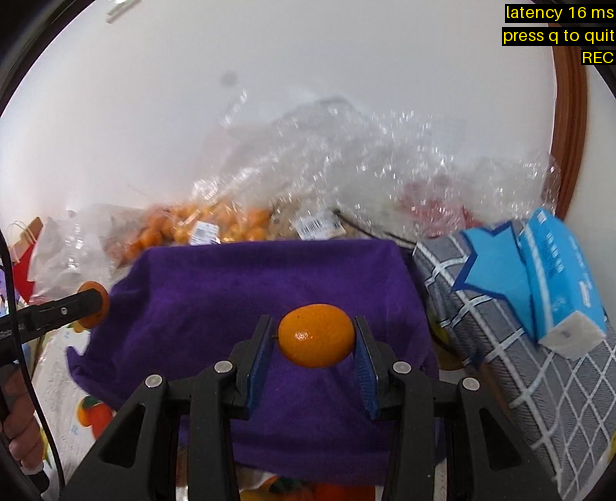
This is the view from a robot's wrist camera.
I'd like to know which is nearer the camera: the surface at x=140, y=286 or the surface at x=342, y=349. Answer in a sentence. Of the surface at x=140, y=286 and the surface at x=342, y=349, the lower depth value goes to the surface at x=342, y=349.
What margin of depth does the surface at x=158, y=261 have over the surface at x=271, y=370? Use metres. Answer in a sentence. From the camera, the surface at x=158, y=261 is more distant than the surface at x=271, y=370 by 0.088 m.
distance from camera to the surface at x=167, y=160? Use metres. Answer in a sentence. From the lens, the surface at x=167, y=160 is about 0.338 m away.
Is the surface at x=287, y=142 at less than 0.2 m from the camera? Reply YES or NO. NO
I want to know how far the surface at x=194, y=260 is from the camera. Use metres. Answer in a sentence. The range from the camera to the surface at x=194, y=260 is 0.268 m.
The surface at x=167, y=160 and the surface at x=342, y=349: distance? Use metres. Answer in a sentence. Between the surface at x=167, y=160 and the surface at x=342, y=349, the distance is 0.424 m.
